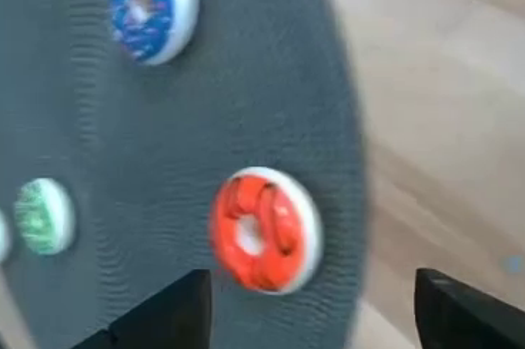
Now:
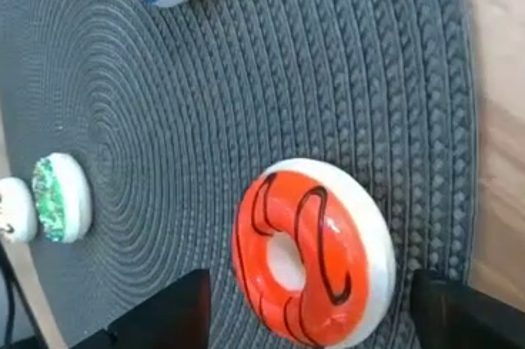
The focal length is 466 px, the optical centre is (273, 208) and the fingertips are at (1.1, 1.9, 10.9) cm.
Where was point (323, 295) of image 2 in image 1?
[276, 256]
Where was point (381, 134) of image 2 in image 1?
[308, 149]
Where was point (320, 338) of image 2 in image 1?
[274, 285]
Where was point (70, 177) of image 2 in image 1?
[56, 197]
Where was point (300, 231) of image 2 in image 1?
[260, 213]
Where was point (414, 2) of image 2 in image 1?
[325, 68]
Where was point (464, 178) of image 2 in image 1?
[360, 174]
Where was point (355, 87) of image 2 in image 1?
[290, 120]
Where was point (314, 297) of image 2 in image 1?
[270, 257]
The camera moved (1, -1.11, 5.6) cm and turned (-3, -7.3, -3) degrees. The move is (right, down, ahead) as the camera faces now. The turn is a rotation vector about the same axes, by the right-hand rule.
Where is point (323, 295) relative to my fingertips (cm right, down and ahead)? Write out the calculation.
Same point in image 1: (276, 256)
Lens distortion: small
Corrected for the turn = (276, 256) rotated by (3, 7.3, 3) degrees = (334, 233)
Disparity in y = 233 - 295 = -62 px
Pixels from centre = 233 - 208 = 25 px
Depth = (focal length * move down - pixels from centre * move ahead) / disparity = (466 * (-1.11) - 25 * 5.6) / (-62) = (-517.26 - 140) / (-62) = -657.26 / (-62) = 10.6 cm
Right of the camera = (x - centre x) * depth / focal length = (323 - 273) * 10.6 / 466 = 1.1 cm
Down from the camera = (y - centre y) * depth / focal length = (295 - 208) * 10.6 / 466 = 2.0 cm
Offset = (right, down, depth) - fingertips = (1.1, 2.0, 10.6) - (1.1, 1.9, 10.9) = (0.0, 0.1, -0.3) cm
Between the fingers? yes
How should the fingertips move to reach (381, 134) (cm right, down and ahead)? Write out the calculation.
Same point in image 1: (308, 149)
Lens distortion: small
Corrected for the turn = (308, 149) rotated by (3, 7.3, 3) degrees = (373, 126)
Disparity in x = 373 - 381 = -8 px, too small to triangulate
Estimated depth ≈ 10.6 cm
Right of the camera = (x - centre x) * depth / focal length = (381 - 273) * 10.6 / 466 = 2.5 cm
Down from the camera = (y - centre y) * depth / focal length = (134 - 208) * 10.6 / 466 = -1.7 cm
Offset = (right, down, depth) - fingertips = (2.5, -1.7, 10.6) - (1.1, 1.9, 10.9) = (1.4, -3.6, -0.3) cm
Between the fingers? no
